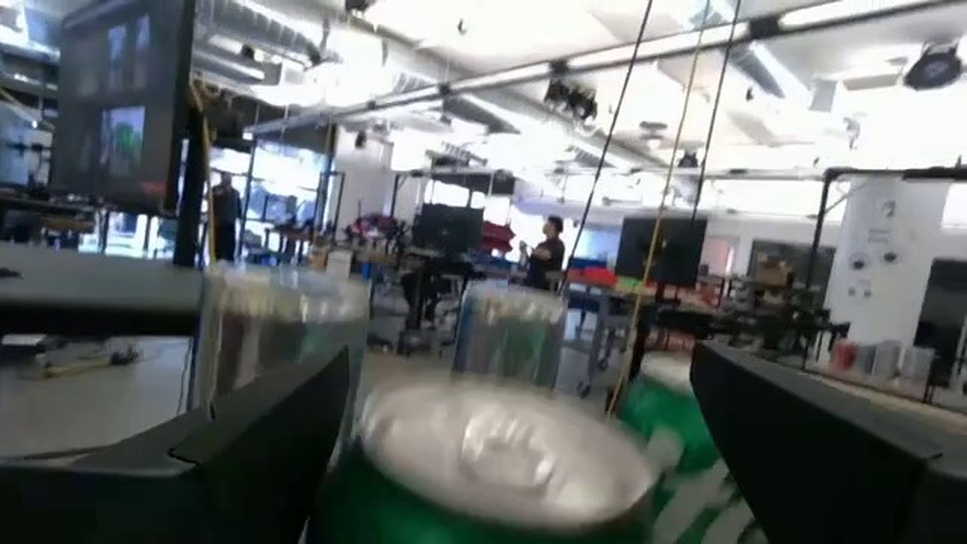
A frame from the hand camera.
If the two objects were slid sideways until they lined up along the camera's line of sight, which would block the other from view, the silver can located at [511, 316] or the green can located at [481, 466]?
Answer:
the green can
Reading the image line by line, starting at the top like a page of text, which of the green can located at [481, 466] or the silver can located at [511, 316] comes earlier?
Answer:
the silver can
